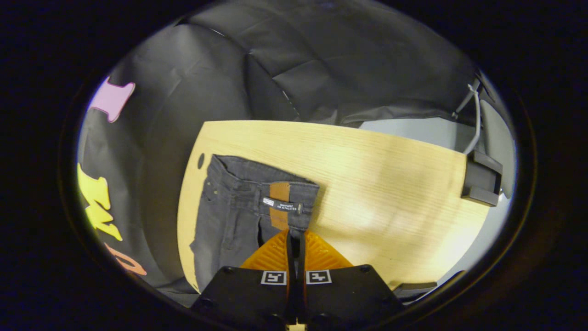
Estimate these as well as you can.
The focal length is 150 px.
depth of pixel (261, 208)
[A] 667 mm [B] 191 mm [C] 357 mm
[B] 191 mm
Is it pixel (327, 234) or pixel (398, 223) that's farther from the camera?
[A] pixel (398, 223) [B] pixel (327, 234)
[B] pixel (327, 234)
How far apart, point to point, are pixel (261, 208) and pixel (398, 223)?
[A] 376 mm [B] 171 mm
[B] 171 mm
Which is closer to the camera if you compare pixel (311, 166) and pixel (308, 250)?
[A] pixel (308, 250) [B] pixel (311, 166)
[A] pixel (308, 250)
